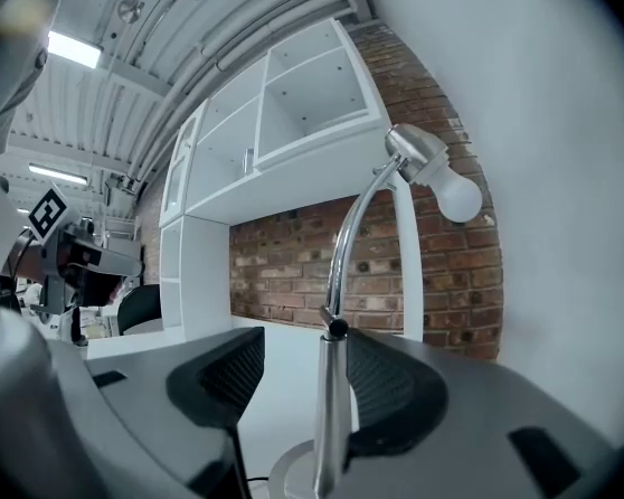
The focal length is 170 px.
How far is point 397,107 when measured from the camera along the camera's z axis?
502 millimetres

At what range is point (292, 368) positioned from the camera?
0.517m

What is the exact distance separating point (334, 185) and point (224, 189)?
0.312 meters

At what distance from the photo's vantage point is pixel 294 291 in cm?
65.1

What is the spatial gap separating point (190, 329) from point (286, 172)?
2.100 ft

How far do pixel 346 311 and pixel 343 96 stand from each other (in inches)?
28.29

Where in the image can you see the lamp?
[329, 414]

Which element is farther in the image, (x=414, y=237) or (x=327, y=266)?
(x=327, y=266)

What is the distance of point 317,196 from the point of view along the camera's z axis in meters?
0.517

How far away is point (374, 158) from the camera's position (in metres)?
0.329

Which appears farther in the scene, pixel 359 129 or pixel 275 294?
pixel 275 294

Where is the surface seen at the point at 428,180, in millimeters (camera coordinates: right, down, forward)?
(127, -74, 155)

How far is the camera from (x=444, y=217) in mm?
436

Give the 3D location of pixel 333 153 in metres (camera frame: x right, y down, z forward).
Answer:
(0.045, -0.193, 0.314)

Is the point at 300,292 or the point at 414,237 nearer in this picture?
the point at 414,237

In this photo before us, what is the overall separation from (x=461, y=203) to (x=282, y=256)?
62.1 centimetres

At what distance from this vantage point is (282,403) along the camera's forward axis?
52.2 centimetres

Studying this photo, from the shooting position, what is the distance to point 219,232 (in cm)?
68.6
